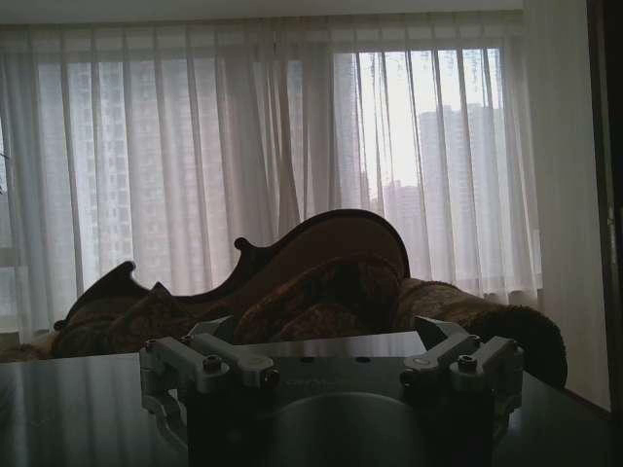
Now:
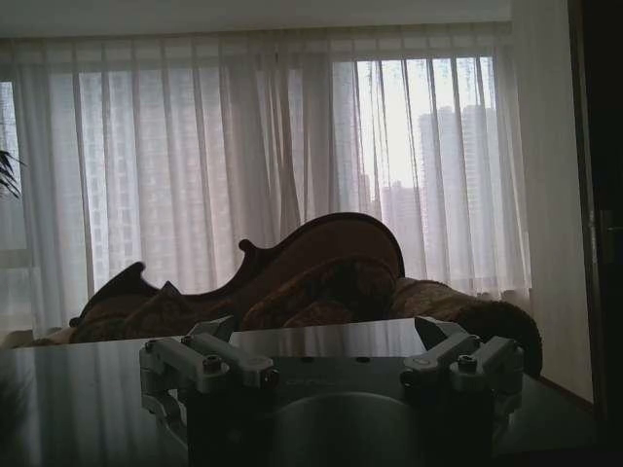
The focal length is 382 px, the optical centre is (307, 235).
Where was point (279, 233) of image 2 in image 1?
[278, 231]
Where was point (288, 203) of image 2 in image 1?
[287, 200]
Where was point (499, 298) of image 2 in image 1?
[506, 299]
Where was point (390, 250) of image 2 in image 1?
[396, 249]
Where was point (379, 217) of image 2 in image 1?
[382, 215]
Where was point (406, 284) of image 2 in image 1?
[412, 285]
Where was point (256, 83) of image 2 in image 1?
[253, 74]
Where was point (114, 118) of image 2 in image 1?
[104, 110]
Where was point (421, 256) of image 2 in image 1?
[424, 255]
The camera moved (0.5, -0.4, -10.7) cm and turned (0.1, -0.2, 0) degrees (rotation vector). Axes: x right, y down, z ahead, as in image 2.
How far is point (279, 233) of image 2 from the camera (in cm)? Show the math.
Match in image 1: (278, 231)
Lens distortion: small
Without the rotation = (278, 231) rotated by (-0.1, 0.2, 0) degrees = (279, 232)
Parallax in y = 232 − 233 = -1 px, too small to triangulate
Depth ≈ 252.4 cm
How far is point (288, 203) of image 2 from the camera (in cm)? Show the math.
Match in image 1: (287, 200)
Lens distortion: small
Without the rotation = (287, 200) rotated by (-0.1, 0.2, 0) degrees = (288, 201)
Parallax in y = 201 − 203 = -2 px, too small to triangulate
Depth ≈ 251.1 cm
